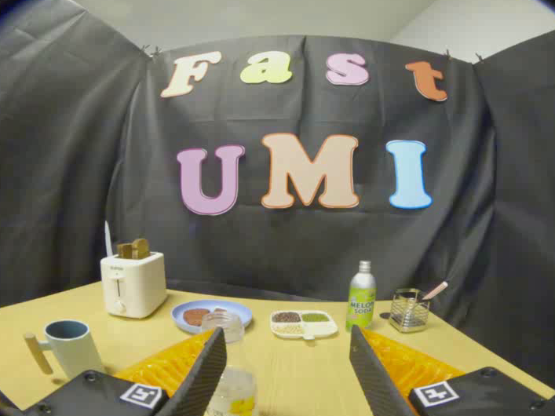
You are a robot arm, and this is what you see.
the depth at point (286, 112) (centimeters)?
97.3 centimeters
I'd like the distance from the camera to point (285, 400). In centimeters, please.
26.9 centimeters
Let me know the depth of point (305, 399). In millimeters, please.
269 millimeters
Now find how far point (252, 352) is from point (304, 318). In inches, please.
7.8 inches
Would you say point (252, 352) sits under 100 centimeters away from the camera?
yep
